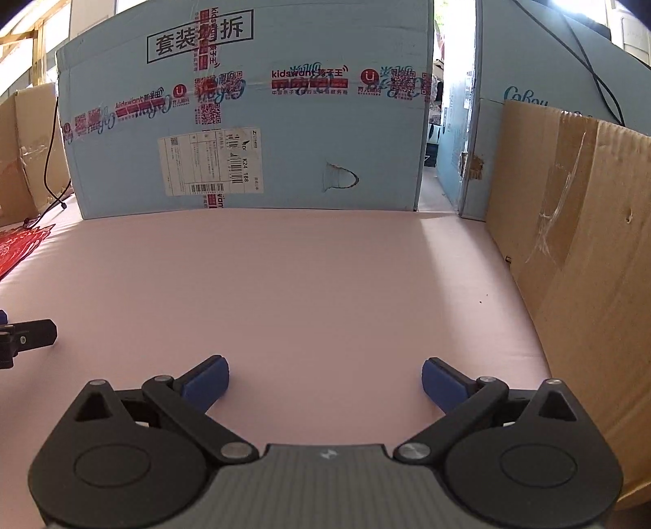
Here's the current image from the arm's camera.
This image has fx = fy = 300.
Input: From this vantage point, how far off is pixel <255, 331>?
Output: 180mm.
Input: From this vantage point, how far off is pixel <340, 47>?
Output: 222mm.
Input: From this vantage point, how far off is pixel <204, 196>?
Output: 325mm.
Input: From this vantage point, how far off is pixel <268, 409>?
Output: 137mm.
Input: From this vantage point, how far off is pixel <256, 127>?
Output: 277mm.
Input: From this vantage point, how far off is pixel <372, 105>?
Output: 255mm.
